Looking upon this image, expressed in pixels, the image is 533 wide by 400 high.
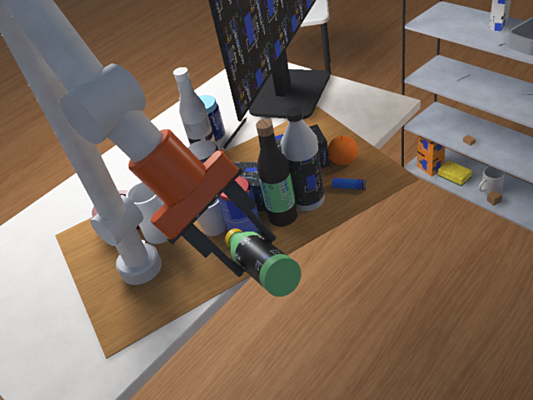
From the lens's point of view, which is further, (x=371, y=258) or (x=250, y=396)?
(x=371, y=258)

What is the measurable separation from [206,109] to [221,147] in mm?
101

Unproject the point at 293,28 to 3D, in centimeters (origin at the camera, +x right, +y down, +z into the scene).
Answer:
(6.9, -43.7, 137.7)

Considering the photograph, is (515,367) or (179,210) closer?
(179,210)

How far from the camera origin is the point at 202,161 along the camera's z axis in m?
1.10

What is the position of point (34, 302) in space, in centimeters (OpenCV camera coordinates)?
(-45.0, 19.8, 104.7)

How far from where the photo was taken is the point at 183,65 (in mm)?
3419

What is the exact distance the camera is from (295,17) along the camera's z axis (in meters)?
1.38

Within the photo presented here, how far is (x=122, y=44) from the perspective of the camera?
12.440ft

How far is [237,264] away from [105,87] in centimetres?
28.3

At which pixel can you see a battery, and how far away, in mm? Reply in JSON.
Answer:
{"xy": [349, 183], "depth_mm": 1114}

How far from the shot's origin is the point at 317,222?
107.4 centimetres

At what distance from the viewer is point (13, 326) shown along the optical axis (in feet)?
3.32

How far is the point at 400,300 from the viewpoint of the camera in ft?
6.21

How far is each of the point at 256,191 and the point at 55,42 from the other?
562 mm

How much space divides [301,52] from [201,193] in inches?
109.93

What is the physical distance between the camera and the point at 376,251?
81.55 inches

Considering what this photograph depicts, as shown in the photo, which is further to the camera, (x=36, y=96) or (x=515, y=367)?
(x=515, y=367)
